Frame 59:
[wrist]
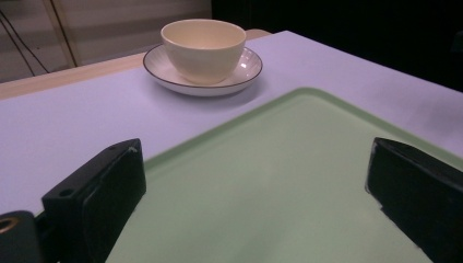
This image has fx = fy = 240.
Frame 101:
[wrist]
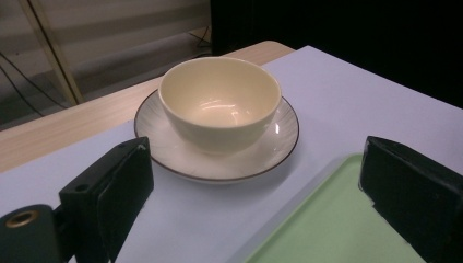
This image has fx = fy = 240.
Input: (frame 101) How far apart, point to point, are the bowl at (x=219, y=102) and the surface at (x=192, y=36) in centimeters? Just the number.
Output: 204.9
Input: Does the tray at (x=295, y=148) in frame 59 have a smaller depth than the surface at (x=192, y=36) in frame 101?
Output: Yes
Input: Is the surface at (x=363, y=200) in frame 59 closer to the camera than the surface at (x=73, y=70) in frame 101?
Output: Yes
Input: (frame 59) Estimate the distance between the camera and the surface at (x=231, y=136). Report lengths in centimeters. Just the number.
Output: 27.6
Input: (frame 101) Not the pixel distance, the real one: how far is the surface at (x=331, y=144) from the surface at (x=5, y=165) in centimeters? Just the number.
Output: 37.3
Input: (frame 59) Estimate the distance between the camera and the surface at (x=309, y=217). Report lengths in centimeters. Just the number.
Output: 20.5
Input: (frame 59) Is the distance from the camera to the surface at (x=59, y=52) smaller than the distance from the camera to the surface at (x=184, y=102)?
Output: No
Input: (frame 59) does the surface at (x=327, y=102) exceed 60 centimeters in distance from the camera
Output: No
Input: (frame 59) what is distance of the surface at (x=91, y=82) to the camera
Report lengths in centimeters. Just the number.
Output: 35.2
